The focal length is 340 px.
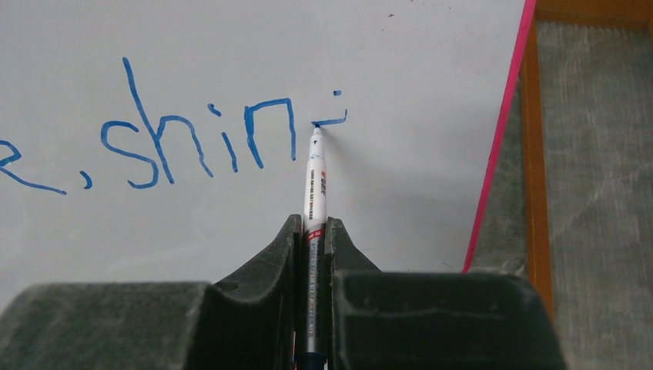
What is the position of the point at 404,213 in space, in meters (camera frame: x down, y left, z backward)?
(0.023, -0.054, -0.250)

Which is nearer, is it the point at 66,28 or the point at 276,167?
the point at 66,28

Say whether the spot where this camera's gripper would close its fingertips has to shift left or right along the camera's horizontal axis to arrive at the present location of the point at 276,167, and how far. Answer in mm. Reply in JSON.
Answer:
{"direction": "left", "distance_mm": 29}

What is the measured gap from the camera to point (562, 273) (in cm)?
34.0

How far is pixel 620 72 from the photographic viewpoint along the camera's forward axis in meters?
0.410

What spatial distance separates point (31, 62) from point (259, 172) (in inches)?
4.69

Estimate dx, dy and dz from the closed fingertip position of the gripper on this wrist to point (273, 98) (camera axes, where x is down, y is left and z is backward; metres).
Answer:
(-0.064, 0.026, -0.031)

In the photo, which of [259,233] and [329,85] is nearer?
[329,85]

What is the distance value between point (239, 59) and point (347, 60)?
5.4cm

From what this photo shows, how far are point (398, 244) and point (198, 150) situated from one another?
6.59 inches

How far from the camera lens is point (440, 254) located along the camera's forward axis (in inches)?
11.30

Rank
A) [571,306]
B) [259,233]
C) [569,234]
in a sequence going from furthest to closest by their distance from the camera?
[569,234], [571,306], [259,233]

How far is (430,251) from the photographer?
11.14 inches

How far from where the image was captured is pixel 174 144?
188mm

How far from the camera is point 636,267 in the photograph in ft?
1.125

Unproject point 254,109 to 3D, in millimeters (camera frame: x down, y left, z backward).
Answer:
(-40, 43, -182)

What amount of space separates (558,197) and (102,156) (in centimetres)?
41.7

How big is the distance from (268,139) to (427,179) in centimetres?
11.2

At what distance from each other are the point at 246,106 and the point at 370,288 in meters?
0.163

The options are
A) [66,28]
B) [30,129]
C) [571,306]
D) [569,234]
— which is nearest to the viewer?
[66,28]

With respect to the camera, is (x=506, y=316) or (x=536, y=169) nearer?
(x=506, y=316)

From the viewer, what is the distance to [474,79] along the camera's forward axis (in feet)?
0.613

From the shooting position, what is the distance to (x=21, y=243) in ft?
0.695

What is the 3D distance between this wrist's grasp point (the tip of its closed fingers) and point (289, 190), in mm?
76

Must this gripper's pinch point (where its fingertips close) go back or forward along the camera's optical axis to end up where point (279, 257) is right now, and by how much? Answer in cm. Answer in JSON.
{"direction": "back", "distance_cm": 5.2}

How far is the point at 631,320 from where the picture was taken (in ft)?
1.076

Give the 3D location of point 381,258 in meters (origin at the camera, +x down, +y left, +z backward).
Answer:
(0.063, -0.041, -0.278)
